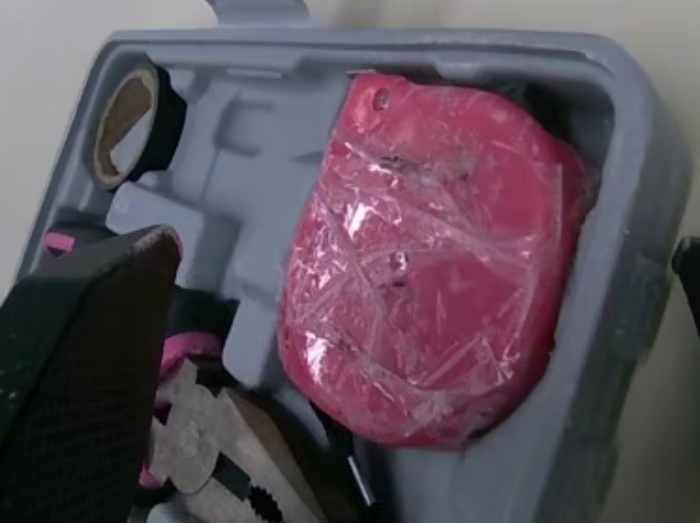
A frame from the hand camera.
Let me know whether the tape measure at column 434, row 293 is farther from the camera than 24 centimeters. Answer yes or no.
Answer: no
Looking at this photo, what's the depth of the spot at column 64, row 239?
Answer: 21.6 centimeters
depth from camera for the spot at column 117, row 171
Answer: 21.6 centimeters
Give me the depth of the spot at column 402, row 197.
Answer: 11.3 centimeters
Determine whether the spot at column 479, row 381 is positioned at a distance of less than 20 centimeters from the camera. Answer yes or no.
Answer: yes
